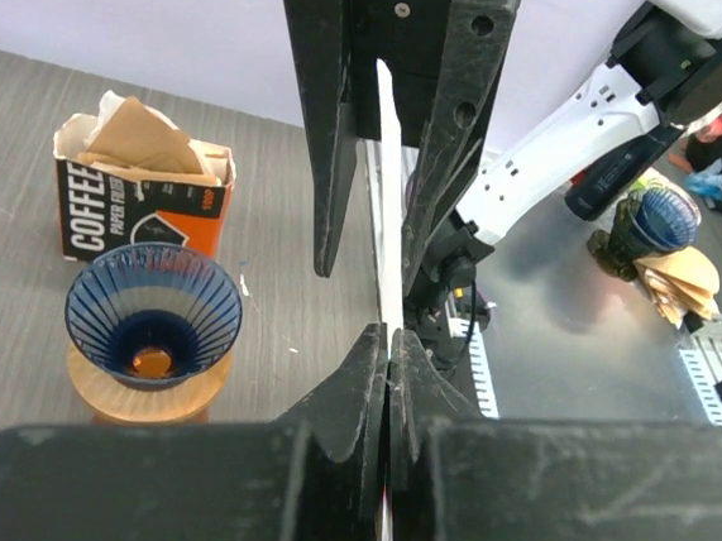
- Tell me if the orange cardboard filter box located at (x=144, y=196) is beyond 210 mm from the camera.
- yes
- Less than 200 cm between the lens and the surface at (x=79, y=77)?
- yes
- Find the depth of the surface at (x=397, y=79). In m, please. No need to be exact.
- Its depth is about 0.23 m.
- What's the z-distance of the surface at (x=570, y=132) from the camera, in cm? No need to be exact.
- Estimated at 48 cm.
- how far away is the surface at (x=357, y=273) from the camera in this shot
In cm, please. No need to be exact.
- Depth: 65 cm.
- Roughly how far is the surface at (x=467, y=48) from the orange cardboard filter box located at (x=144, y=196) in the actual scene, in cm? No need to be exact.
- ~36 cm
